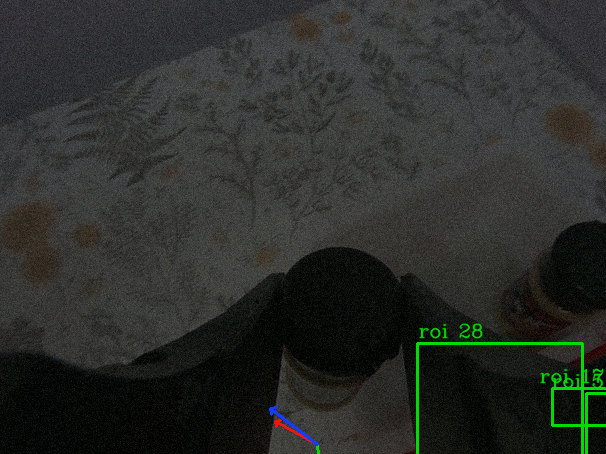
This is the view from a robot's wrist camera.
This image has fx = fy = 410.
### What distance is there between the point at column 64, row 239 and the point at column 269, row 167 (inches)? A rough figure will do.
7

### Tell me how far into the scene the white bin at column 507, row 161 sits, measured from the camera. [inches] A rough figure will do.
9

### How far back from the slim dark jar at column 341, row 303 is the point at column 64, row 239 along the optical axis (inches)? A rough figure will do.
9

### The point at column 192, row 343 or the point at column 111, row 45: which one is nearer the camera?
point at column 192, row 343

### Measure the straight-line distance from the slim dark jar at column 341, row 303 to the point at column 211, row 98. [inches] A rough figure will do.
12

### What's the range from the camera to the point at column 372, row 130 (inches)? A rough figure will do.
14

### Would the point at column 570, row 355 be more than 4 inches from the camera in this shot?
yes

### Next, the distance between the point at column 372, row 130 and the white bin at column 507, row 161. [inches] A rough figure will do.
5

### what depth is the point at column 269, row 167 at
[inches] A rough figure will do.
13

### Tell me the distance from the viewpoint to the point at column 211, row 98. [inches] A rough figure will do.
15

